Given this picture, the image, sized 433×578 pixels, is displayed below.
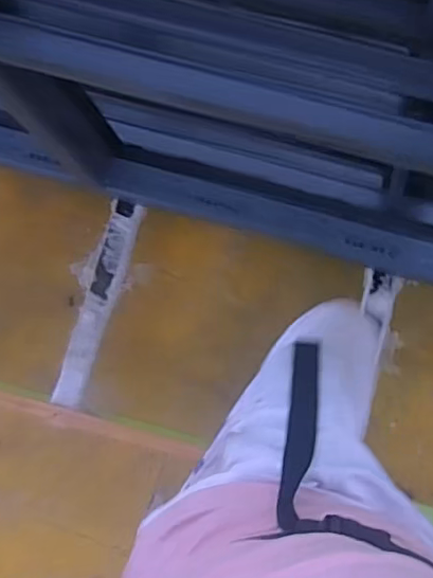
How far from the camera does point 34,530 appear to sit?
157.0 cm

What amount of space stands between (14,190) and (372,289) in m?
0.961

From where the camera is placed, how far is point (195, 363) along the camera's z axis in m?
1.527

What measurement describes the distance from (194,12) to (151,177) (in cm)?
37.6

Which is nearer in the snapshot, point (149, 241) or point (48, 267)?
point (149, 241)

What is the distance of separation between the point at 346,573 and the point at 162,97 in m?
0.944

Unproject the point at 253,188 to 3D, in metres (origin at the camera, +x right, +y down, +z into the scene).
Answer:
(0.086, -0.203, 1.324)

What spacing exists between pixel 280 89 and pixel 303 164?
0.155 meters

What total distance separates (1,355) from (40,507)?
42.4 cm

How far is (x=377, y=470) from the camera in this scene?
61.5 cm

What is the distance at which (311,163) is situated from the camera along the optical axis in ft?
4.045

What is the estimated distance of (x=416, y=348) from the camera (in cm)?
141.2

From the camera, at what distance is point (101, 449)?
150.8 cm

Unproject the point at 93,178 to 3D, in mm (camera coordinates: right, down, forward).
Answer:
(-238, -213, 1342)

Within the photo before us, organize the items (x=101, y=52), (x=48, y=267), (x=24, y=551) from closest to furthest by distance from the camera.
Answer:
(x=101, y=52) < (x=24, y=551) < (x=48, y=267)

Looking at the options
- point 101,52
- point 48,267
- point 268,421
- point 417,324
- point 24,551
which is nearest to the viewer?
point 268,421

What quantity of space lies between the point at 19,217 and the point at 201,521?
1326 mm

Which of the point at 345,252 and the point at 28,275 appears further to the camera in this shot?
the point at 28,275

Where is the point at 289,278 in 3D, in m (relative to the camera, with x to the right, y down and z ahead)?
(0.189, -0.020, 1.529)

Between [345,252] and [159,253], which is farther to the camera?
[159,253]

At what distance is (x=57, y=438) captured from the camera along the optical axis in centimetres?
154.7

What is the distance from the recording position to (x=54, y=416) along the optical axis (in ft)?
4.299

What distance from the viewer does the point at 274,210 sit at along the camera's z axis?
1328 millimetres
